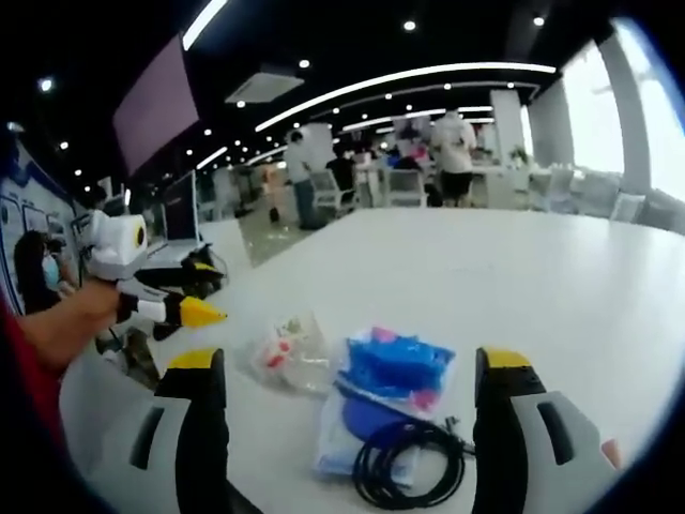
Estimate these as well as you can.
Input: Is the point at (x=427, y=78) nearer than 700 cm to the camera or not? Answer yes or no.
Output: Yes
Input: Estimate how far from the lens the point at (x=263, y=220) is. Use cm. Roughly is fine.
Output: Approx. 527 cm
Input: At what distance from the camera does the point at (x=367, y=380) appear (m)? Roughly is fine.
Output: Approx. 0.25 m
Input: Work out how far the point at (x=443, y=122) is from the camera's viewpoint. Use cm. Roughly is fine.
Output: Approx. 215 cm
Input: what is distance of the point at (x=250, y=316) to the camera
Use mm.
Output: Approx. 477 mm
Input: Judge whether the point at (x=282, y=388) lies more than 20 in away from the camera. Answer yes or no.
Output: No
